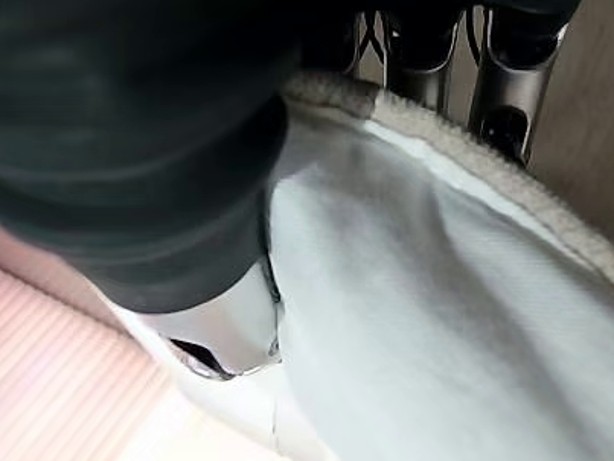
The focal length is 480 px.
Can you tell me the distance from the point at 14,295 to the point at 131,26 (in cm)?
174.6

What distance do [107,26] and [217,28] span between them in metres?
0.015

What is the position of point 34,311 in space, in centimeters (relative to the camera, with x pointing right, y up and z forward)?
(-83.4, -25.3, 153.0)

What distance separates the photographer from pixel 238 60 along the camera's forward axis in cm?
7.9

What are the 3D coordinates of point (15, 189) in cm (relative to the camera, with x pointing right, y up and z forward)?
(-5.2, 0.7, 9.3)

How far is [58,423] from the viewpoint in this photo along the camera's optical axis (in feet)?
4.310

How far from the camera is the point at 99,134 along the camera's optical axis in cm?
7.5

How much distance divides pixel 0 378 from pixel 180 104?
5.285ft

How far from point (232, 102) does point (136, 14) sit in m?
0.019

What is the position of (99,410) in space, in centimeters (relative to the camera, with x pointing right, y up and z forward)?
(-57.9, -50.6, 134.7)

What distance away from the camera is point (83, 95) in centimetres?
7.1

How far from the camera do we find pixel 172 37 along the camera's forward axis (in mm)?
71

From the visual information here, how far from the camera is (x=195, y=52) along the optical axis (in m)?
0.075

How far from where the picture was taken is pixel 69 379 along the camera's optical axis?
1.399m

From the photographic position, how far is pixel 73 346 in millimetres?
1467

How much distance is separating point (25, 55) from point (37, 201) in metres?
0.034

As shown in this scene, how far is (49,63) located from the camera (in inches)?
2.67
